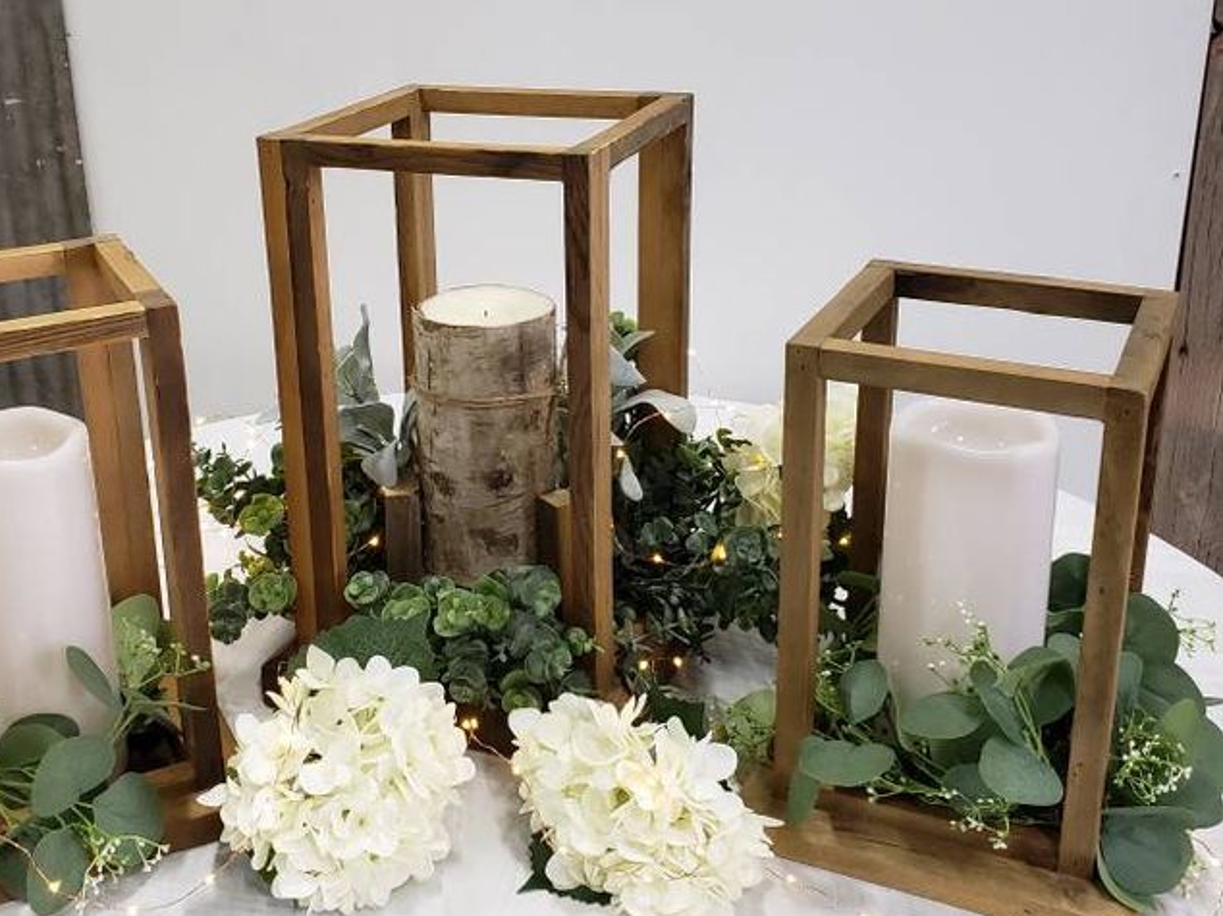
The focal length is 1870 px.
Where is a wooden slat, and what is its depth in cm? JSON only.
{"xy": [591, 409], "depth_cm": 99.7}
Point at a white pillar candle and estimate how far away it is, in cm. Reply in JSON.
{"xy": [24, 564], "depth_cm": 94.6}
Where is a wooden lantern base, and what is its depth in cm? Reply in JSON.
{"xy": [948, 864], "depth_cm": 92.5}
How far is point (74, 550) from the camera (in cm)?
95.6
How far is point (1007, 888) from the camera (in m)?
0.906
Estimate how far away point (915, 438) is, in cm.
93.5
